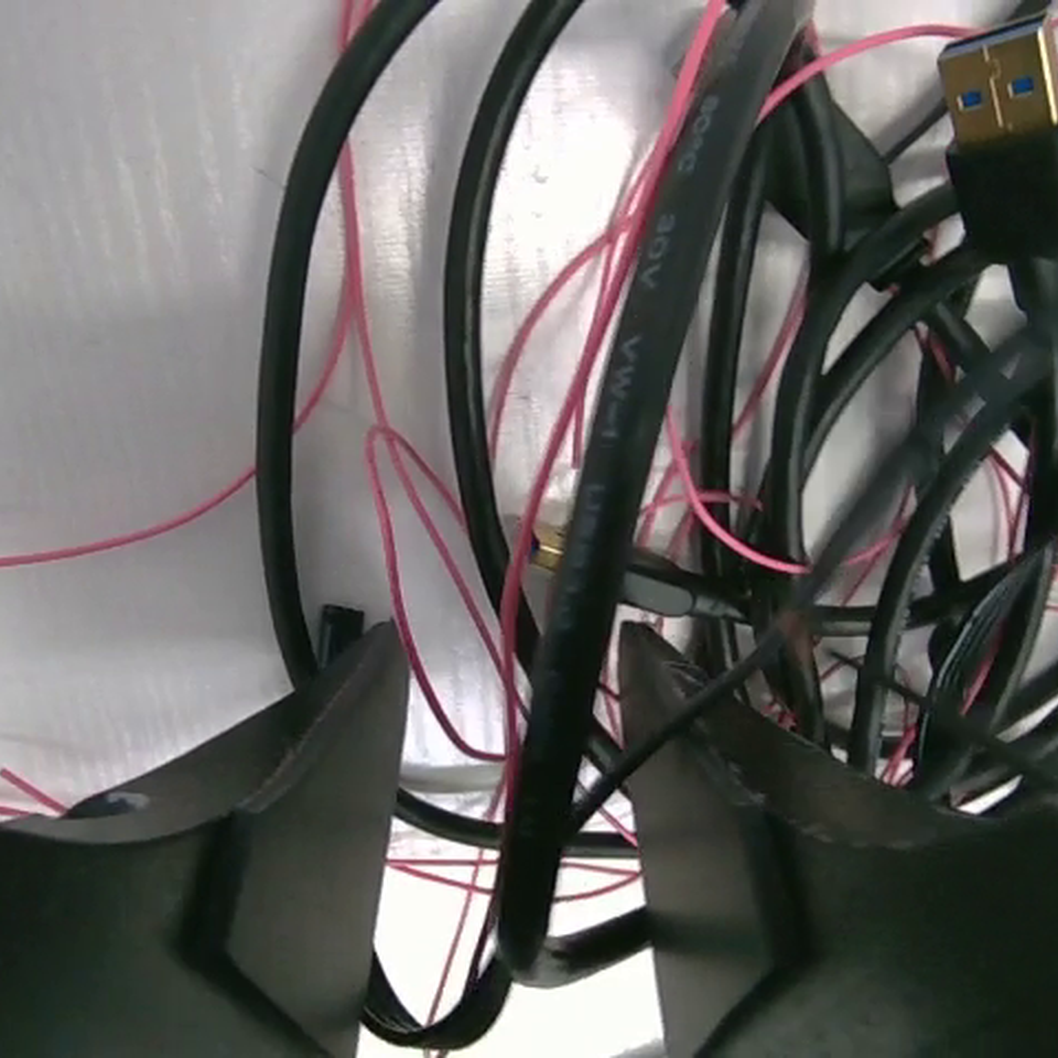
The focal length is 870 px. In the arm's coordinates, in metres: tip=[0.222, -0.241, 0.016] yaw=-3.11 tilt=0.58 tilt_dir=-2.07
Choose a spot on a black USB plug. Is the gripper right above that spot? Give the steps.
Black USB plug: pixel (1021, 153)
Spot straight below the gripper: (507, 641)
Error right in the picture ≈ 0.071 m
Error up in the picture ≈ 0.077 m
Picture right, in the arm's axes = (cos(yaw), sin(yaw)) = (cos(-3.11), sin(-3.11)) = (-1.000, -0.032)
Picture up, in the arm's axes = (-sin(yaw), cos(yaw)) = (0.032, -1.000)
Move = error right × picture right + error up × picture up = 0.071 × (-1.000, -0.032) + 0.077 × (0.032, -1.000) = (-0.069, -0.079) m
Goal = tip + move = (0.222, -0.241) + (-0.069, -0.079) = (0.153, -0.320) m
Distance to move = √((-0.069)² + (-0.079)²) = 0.105 m
Lined up (within 0.02 m)? 0.105 ≥ 0.02, so no
